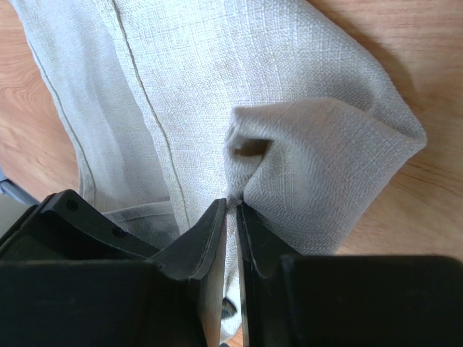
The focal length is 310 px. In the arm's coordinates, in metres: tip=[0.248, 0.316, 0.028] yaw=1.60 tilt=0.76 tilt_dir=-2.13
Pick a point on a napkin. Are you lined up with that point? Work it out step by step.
Napkin: pixel (218, 65)
Where the gripper would land if it went straight down: (248, 196)
Error right in the image ≈ -0.015 m
Error up in the image ≈ 0.062 m
Image right, in the arm's axes = (cos(yaw), sin(yaw)) = (cos(1.60), sin(1.60)) = (-0.029, 1.000)
Image up, in the arm's axes = (-sin(yaw), cos(yaw)) = (-1.000, -0.029)
Move = error right × image right + error up × image up = -0.015 × (-0.029, 1.000) + 0.062 × (-1.000, -0.029) = (-0.062, -0.017) m
Target = tip + move = (0.248, 0.316) + (-0.062, -0.017) = (0.186, 0.299) m
Length of the move = √((-0.062)² + (-0.017)²) = 0.064 m
Lined up (within 0.02 m)? 0.064 ≥ 0.02, so no
